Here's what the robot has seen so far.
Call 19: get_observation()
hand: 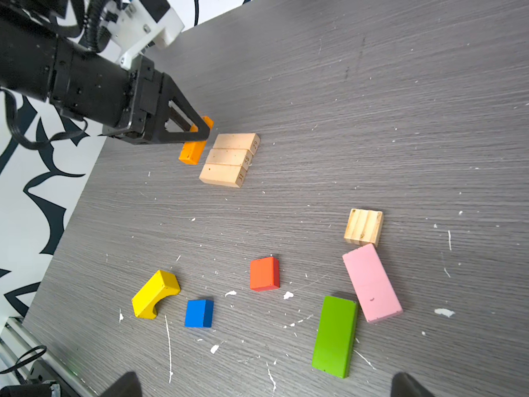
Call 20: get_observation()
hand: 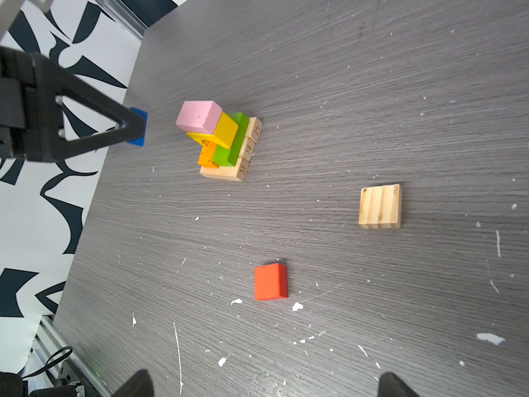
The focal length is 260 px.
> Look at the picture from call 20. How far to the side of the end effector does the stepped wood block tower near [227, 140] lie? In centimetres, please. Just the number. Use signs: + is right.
-4.2
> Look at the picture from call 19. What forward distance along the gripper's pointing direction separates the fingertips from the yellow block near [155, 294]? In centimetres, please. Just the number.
20.6
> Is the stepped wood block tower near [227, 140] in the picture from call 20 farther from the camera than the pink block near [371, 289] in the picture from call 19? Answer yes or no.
Yes
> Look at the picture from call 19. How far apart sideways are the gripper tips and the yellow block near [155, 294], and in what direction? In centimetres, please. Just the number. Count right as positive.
-13.9
